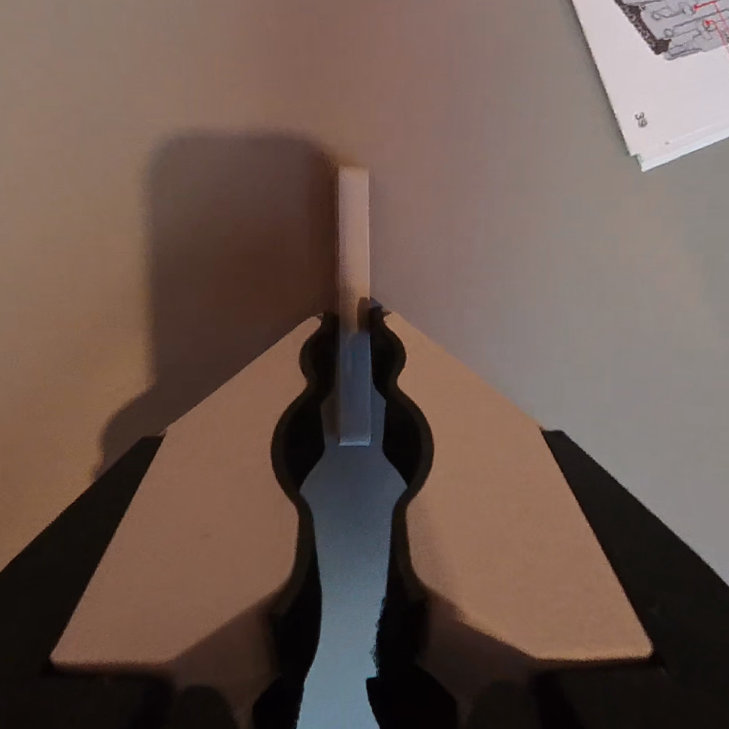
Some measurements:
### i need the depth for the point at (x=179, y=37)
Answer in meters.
It's roughly 0.153 meters from the lens.

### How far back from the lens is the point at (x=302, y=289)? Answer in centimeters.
Estimated at 15.7 centimeters.

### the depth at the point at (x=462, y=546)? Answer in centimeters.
Looks like 7.7 centimeters.

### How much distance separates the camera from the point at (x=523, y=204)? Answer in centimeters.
That's 16.8 centimeters.

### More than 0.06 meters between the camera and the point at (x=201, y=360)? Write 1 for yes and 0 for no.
1

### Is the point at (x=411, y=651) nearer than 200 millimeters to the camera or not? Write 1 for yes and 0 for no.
1

